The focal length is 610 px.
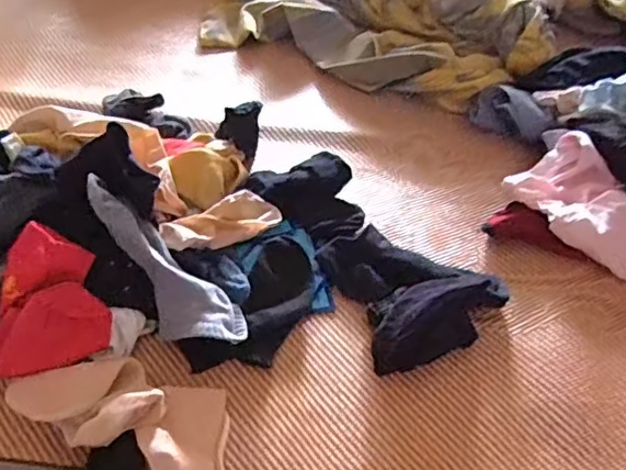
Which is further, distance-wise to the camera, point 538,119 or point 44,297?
point 538,119

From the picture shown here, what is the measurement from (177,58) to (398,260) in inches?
17.65

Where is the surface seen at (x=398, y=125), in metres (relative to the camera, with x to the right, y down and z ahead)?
(0.108, -0.138, 0.787)

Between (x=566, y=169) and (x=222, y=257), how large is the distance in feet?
1.279

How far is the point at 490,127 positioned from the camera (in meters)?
0.773

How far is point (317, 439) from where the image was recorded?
19.94 inches

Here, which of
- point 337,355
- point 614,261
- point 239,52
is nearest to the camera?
point 337,355

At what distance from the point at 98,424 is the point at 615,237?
51.4cm

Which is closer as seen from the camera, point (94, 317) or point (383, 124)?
point (94, 317)

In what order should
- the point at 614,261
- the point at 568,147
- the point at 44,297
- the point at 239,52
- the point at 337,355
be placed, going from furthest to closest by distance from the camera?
the point at 239,52, the point at 568,147, the point at 614,261, the point at 337,355, the point at 44,297

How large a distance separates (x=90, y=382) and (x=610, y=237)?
511 millimetres

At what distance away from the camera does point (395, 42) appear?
842 mm

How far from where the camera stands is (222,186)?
2.095 ft

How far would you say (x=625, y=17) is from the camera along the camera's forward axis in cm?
91.4

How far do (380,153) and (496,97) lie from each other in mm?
162

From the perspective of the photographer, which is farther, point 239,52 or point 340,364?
point 239,52

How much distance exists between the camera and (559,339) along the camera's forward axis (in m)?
0.588

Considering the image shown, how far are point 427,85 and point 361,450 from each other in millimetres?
490

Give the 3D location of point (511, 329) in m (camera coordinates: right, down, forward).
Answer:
(0.187, 0.090, 0.593)

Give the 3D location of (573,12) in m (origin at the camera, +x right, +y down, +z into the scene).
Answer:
(0.391, -0.334, 0.950)

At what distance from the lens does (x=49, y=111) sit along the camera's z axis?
0.620 metres

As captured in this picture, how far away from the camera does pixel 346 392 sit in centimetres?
53.1

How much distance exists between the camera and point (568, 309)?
23.99 inches
